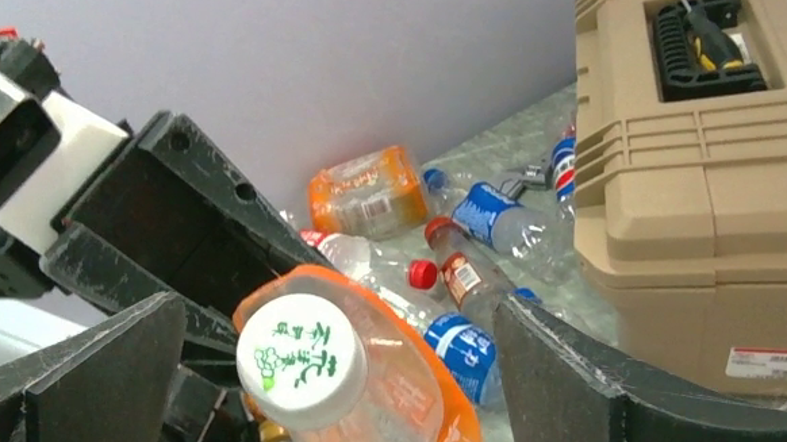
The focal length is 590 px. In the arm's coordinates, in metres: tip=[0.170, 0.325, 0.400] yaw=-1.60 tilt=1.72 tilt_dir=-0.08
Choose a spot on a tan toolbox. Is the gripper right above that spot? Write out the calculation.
Tan toolbox: at (749, 196)
Where the gripper would land: (341, 313)
Gap right in the image ≈ 0.194 m
Gap up in the image ≈ 0.177 m
Image right, in the arm's axes = (cos(yaw), sin(yaw)) = (cos(-1.60), sin(-1.60)) = (-0.029, -1.000)
Image up, in the arm's axes = (-sin(yaw), cos(yaw)) = (1.000, -0.029)
Move = gap right × image right + gap up × image up = 0.194 × (-0.029, -1.000) + 0.177 × (1.000, -0.029) = (0.171, -0.199) m
Target = tip + move = (0.170, 0.325) + (0.171, -0.199) = (0.341, 0.126) m
Length of the move = √(0.171² + (-0.199)²) = 0.262 m
Lined up (within 0.02 m)? 0.262 ≥ 0.02, so no
